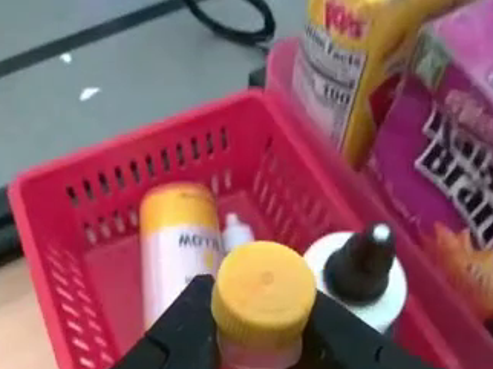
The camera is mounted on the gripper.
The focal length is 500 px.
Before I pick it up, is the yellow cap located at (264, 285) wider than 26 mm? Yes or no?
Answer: No.
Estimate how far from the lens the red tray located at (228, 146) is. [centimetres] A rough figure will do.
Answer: 22 cm.
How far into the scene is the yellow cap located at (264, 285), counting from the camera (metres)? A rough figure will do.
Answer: 0.08 m.
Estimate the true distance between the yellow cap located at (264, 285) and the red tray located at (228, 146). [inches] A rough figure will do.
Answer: 6 in.
